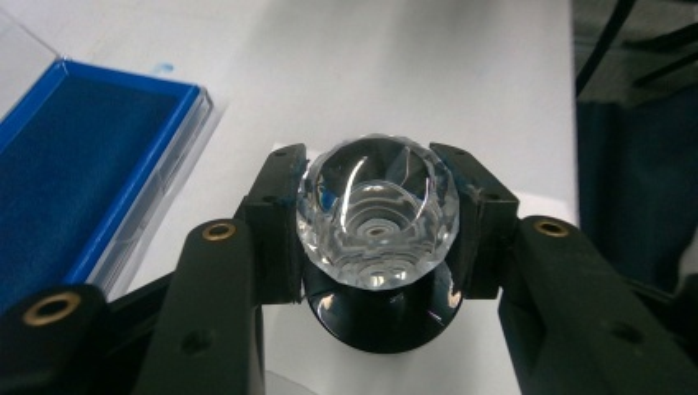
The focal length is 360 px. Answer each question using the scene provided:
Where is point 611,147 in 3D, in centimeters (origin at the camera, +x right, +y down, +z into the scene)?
(16.8, -3.3, 22.7)

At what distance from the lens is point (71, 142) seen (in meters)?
0.167

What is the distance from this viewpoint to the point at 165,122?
169 millimetres

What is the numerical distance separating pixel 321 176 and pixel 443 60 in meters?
0.150

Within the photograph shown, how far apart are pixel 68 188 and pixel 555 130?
0.230 meters

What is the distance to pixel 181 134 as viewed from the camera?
171 mm

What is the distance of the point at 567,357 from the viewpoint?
0.183ft

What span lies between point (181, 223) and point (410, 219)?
120mm

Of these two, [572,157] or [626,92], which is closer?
[572,157]

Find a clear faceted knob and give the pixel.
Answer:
[377,211]

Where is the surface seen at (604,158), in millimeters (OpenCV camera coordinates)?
(162, -25, 225)

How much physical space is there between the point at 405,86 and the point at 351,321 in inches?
5.52

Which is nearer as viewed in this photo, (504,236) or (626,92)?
(504,236)

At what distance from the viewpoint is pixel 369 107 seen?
7.45 inches

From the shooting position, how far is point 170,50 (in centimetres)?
21.5

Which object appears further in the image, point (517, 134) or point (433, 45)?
point (433, 45)

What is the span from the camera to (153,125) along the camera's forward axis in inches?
6.70

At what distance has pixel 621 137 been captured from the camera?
22.9cm
